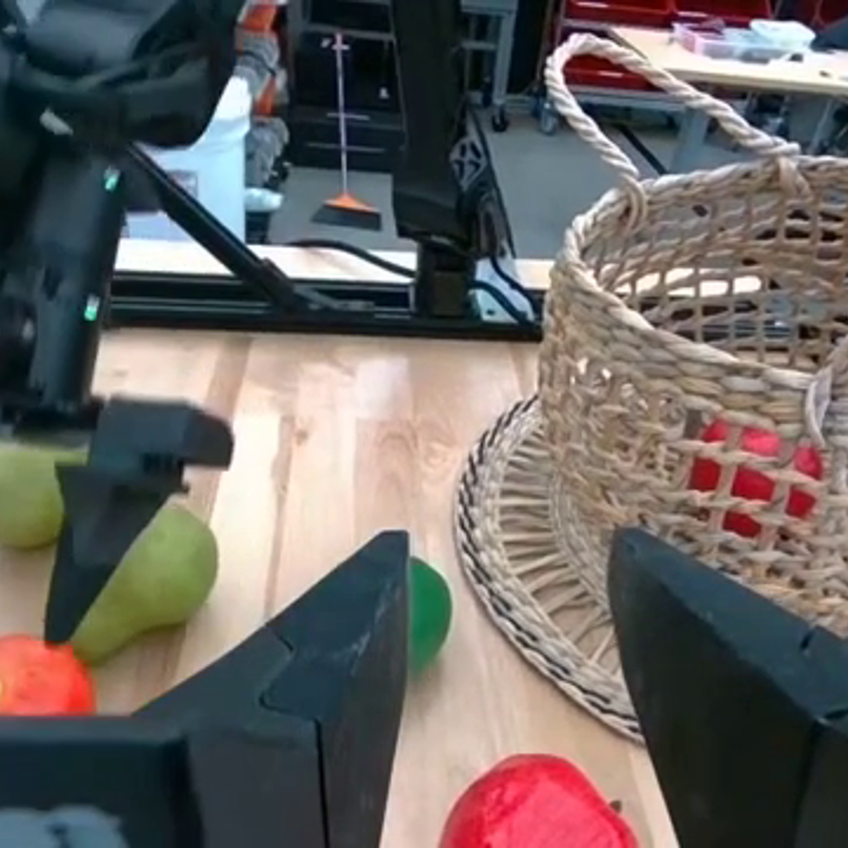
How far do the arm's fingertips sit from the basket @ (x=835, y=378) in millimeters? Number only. 246
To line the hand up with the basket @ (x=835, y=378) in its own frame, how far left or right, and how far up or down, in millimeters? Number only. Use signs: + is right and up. 149, -31
